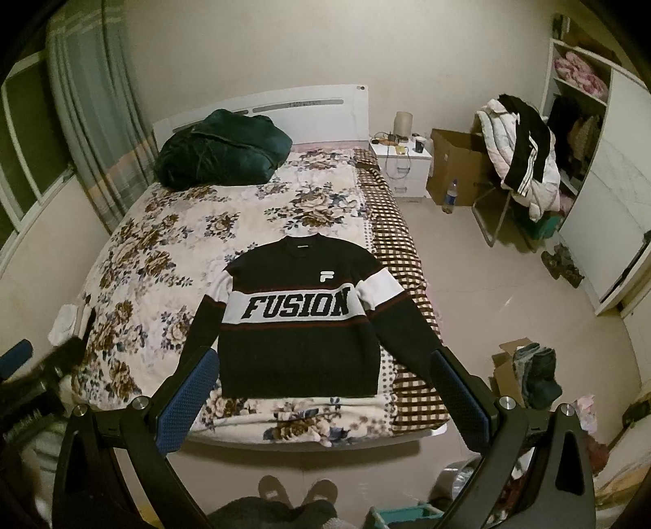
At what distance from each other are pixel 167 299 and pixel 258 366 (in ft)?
1.636

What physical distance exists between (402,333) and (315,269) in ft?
1.242

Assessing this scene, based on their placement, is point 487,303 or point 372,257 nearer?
point 372,257

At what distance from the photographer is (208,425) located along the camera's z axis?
0.609 m

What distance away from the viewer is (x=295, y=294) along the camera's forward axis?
0.849m

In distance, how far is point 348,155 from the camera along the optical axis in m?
1.564

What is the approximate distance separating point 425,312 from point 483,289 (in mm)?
988

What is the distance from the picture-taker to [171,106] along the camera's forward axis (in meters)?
1.352

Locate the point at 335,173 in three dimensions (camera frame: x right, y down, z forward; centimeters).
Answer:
(4.2, -60.8, 138.9)

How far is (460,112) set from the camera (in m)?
1.619

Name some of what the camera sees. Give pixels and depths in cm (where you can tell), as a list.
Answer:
- black sweater (301, 346): 73.6 cm
- white cloth (69, 322)
- nightstand (403, 162): 169.3 cm
- floral bed (171, 252): 101.7 cm

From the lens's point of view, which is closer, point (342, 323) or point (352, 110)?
point (342, 323)

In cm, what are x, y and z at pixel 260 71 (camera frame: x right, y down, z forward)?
(-48.7, -148.5, 131.6)

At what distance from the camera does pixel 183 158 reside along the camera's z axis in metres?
1.225

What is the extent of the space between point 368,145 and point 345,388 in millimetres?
1751

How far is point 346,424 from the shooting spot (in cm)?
62.6

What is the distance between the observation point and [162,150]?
1.340 metres

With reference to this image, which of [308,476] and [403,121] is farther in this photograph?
[403,121]
